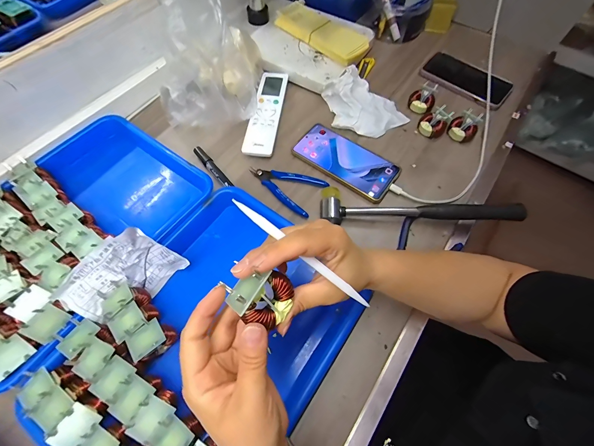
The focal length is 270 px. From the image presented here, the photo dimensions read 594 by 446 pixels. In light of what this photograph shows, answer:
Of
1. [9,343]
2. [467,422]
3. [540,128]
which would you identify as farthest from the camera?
[540,128]

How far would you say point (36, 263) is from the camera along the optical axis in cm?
31.3

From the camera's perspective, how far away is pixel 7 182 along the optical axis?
1.209 feet

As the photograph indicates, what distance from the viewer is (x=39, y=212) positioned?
0.35 metres

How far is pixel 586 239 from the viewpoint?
121.6cm

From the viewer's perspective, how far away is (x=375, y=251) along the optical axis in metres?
0.27

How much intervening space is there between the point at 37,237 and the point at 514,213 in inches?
23.85

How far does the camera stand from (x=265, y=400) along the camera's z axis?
0.577ft

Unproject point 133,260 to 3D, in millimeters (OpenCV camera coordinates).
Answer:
(-194, 45, 319)

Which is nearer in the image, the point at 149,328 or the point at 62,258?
the point at 149,328

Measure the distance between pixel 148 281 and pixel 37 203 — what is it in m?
0.18

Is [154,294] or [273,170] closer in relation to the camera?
[154,294]

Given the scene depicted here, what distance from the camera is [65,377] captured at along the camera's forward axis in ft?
0.91

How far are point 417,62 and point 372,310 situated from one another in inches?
19.13

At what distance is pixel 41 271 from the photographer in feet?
1.02

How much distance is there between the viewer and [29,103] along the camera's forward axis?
0.38 m

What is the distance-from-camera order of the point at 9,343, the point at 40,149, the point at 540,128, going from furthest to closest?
1. the point at 540,128
2. the point at 40,149
3. the point at 9,343

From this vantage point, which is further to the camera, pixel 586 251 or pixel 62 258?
pixel 586 251

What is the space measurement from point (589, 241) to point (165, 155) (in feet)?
5.69

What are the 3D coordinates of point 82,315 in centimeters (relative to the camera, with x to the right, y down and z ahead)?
(-23.7, 10.2, 29.7)

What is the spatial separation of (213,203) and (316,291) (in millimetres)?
218

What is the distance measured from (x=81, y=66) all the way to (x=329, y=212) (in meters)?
0.44

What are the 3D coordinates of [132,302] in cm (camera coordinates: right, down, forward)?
(-18.3, 8.8, 29.9)
